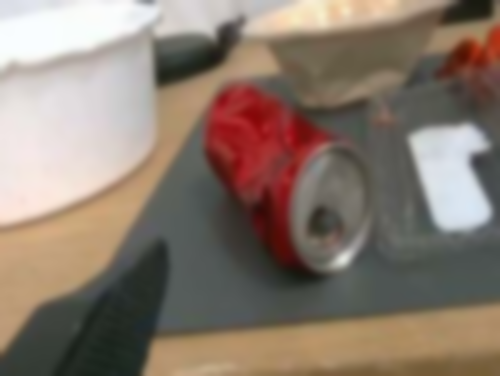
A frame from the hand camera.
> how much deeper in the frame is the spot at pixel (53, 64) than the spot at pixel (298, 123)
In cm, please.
6.0cm
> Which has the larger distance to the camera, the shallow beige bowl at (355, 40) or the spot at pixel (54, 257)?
the shallow beige bowl at (355, 40)
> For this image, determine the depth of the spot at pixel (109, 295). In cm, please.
9.6cm
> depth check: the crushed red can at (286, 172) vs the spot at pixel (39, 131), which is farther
the spot at pixel (39, 131)
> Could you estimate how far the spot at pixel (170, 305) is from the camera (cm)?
27.0cm
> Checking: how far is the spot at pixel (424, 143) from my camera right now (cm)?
34.3cm
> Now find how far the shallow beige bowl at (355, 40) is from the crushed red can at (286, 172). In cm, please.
20.1cm
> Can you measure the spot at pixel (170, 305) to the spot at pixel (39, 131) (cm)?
16.0cm
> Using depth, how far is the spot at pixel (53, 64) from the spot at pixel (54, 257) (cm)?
9.7cm
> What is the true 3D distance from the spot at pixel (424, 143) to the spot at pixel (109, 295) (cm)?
29.4cm
